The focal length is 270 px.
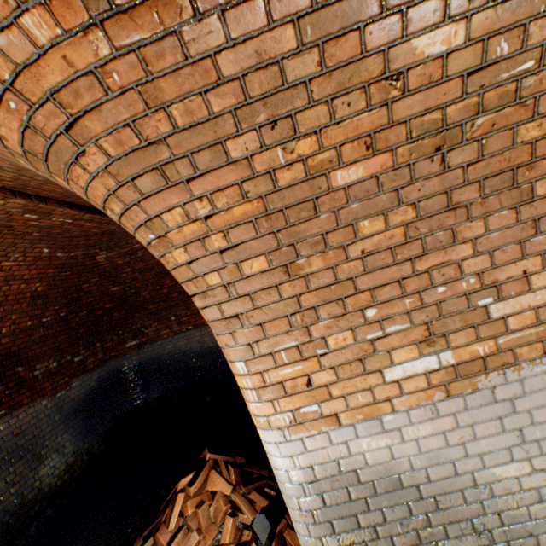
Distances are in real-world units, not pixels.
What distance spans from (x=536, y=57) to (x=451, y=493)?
7.24ft

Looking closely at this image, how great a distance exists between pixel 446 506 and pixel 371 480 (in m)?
0.45

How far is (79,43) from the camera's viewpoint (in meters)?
0.92

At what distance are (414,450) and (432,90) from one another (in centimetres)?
185

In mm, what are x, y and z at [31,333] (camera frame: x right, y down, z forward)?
(-4369, 1106, 4949)

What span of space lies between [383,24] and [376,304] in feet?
3.92

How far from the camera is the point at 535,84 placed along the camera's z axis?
3.79 feet

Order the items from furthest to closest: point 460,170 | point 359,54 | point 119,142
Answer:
point 460,170
point 119,142
point 359,54

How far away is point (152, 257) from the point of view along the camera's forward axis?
6.05 m

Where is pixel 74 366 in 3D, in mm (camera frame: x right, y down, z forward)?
(-4181, 1969, 5754)

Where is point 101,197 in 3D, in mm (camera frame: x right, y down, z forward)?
(-850, -375, 1356)

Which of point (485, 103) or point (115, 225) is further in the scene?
point (115, 225)

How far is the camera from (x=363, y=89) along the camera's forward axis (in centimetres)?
111

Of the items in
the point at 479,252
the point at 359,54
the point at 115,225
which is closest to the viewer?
the point at 359,54

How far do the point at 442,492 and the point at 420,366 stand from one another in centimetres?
78

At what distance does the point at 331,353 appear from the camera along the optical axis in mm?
1549

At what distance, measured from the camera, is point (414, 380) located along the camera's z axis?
5.05 ft

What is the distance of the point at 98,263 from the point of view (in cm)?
573

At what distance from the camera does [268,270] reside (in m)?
1.45

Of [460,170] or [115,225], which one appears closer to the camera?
[460,170]

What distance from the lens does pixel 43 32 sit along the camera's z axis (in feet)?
2.91

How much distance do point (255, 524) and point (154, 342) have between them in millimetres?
5130

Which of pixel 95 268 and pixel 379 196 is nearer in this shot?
pixel 379 196
